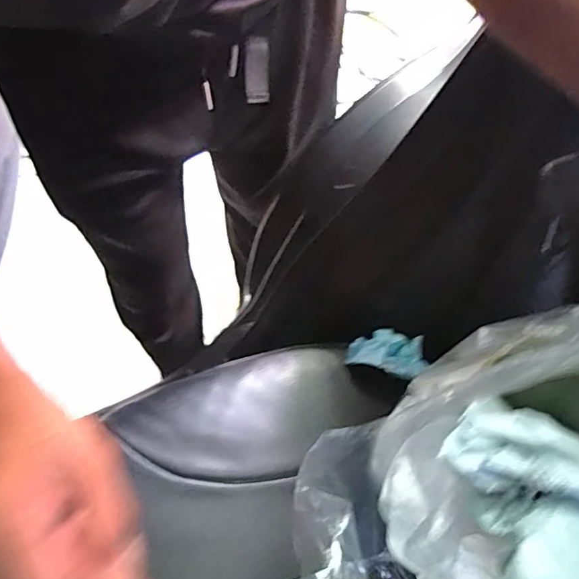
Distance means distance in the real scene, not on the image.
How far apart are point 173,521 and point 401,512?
0.601 ft

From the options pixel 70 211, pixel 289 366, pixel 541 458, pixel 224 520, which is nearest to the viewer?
pixel 541 458

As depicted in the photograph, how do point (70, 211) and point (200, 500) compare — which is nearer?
point (200, 500)

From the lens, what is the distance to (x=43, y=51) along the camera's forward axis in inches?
20.83

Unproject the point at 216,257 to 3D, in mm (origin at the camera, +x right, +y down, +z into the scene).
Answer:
(-146, -61, 1024)

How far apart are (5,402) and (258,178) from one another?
46.9 cm

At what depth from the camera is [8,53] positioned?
53.0 cm

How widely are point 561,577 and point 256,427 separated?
0.26 m

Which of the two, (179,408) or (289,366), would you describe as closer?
(179,408)

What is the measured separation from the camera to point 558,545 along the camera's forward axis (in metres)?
0.21

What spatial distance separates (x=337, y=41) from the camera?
610mm

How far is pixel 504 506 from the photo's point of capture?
24.1 centimetres

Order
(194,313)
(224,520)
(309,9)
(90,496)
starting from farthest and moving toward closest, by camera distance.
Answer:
(194,313) → (309,9) → (224,520) → (90,496)

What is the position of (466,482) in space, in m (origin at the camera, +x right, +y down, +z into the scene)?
(0.094, 0.103, 0.256)

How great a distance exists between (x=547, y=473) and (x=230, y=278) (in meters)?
0.92

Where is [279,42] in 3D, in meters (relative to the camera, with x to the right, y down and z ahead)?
(-0.010, -0.274, 0.579)

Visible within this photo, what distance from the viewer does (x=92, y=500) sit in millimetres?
264

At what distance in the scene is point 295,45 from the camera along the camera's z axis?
58.6 centimetres

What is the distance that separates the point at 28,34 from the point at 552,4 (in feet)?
1.60

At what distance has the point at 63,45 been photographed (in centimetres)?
52.5

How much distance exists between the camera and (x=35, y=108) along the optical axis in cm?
55.7

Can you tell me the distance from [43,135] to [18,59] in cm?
7.5

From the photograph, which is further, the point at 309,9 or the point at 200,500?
the point at 309,9
